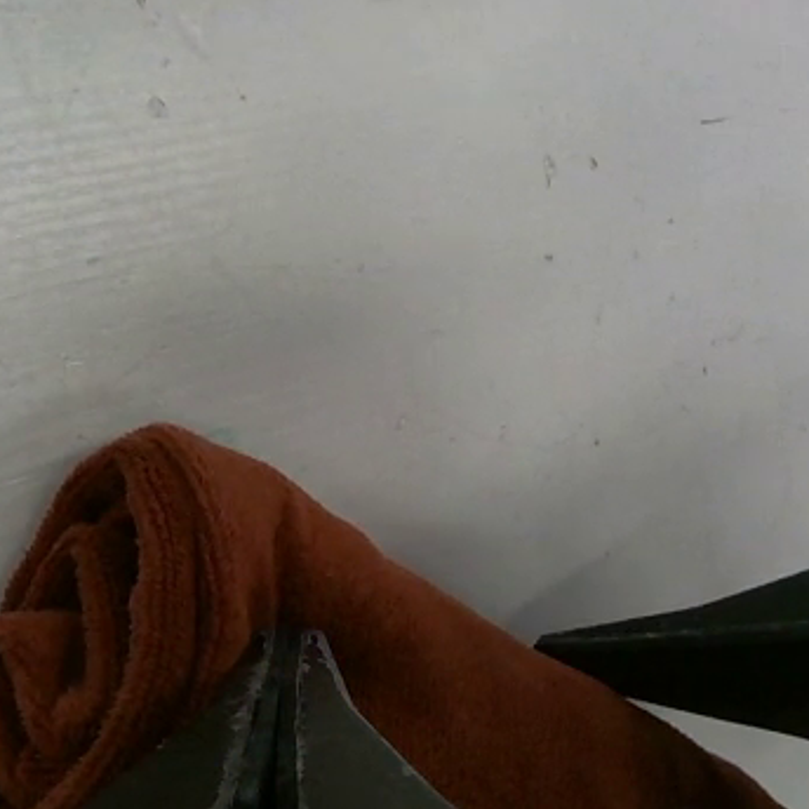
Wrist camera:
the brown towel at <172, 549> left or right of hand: left
